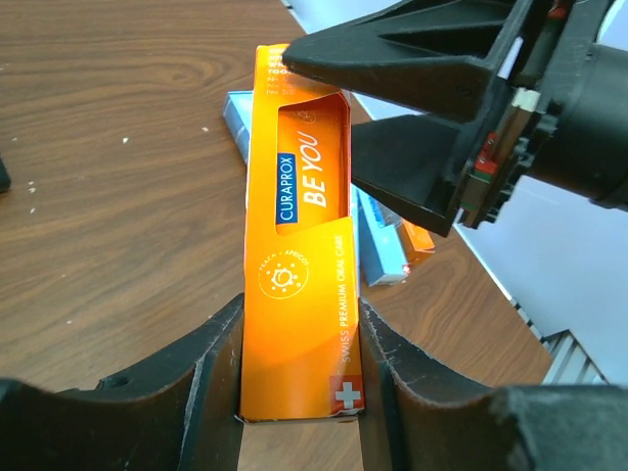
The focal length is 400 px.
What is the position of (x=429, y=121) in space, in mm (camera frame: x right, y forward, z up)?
(58, 199, 58)

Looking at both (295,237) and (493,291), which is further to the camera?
(493,291)

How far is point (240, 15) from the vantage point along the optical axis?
1.873 feet

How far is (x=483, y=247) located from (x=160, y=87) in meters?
0.498

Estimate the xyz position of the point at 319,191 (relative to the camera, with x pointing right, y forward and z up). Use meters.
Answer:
(0.002, 0.146, 0.016)

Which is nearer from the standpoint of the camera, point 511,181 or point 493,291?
point 511,181

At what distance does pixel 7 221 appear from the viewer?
0.309 m

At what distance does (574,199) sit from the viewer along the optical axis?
1.640 feet

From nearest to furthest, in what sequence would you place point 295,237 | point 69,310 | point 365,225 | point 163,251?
point 295,237, point 69,310, point 163,251, point 365,225

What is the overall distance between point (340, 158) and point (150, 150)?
30.4 centimetres

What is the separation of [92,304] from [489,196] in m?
0.292

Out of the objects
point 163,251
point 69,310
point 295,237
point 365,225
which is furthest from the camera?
point 365,225

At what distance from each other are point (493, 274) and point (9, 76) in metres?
0.641

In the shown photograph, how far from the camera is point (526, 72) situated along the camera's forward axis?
0.144 meters

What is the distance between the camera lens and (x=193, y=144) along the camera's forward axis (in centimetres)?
42.5

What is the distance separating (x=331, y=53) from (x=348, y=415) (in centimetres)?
12.4

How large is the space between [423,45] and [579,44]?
5.2 centimetres

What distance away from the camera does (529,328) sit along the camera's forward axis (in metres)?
0.539

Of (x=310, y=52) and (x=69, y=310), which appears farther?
(x=69, y=310)

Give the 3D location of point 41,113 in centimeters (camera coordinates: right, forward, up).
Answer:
(-24.5, 36.4, 11.0)

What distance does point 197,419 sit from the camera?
0.272 ft

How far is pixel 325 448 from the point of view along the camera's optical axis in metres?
0.336

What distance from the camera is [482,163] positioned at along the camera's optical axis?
0.148 metres
